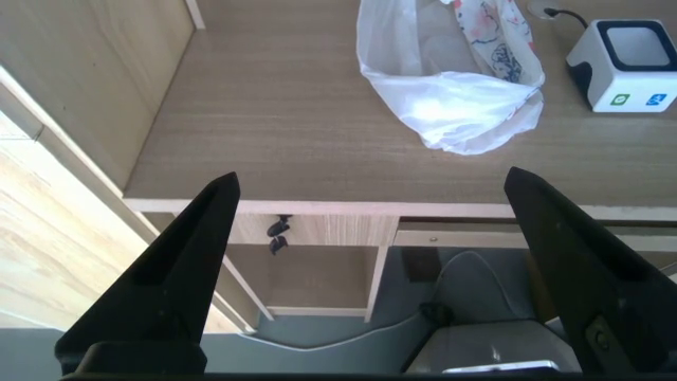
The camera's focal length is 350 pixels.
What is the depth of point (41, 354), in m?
0.964
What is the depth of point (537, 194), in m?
0.108
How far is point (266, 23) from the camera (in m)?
0.559
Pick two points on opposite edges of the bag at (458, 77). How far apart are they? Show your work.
Actual span ~ 20.4 cm
Edge pixels: (365, 77), (544, 77)
Span in pixels = 544 - 365 = 179 px
